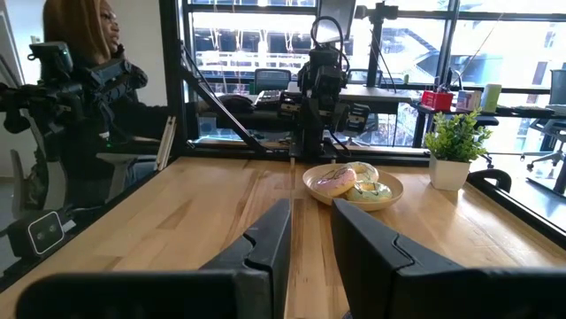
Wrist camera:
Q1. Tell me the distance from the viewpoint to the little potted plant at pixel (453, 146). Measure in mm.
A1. 591 mm or so.

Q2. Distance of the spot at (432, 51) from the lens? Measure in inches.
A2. It's 126.8 in away.

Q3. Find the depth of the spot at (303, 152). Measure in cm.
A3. The camera is 76.0 cm from the spot at (303, 152).

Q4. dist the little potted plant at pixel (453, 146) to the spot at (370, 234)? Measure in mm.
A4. Around 608 mm.

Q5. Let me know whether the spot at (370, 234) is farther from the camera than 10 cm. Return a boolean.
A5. False

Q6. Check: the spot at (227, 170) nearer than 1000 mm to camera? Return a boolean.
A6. True

